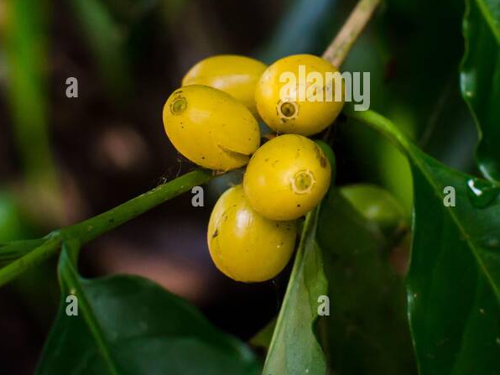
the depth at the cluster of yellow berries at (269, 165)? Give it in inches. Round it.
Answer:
8 in
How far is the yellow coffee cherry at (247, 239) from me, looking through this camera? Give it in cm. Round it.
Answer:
20 cm
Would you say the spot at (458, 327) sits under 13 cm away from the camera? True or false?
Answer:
False
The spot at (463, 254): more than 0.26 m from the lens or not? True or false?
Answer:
False
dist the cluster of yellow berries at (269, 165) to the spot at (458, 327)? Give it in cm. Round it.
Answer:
4 cm
